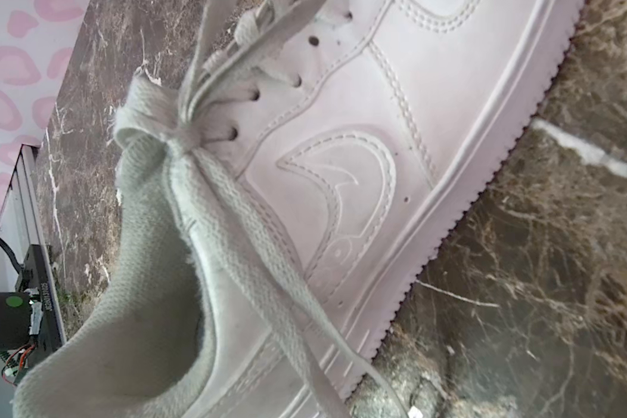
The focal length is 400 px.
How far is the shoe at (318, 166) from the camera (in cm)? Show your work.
Actual span ≈ 12.0 cm
Edge pixels: (128, 93), (457, 219)
Apparent span = √((457 - 128)² + (219 - 93)²) = 352 px
Depth = focal length · actual span / apparent span = 400 · 12.0 / 352 = 13.6 cm
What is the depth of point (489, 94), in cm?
13.7
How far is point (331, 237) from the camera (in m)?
0.132
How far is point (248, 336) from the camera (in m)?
0.126
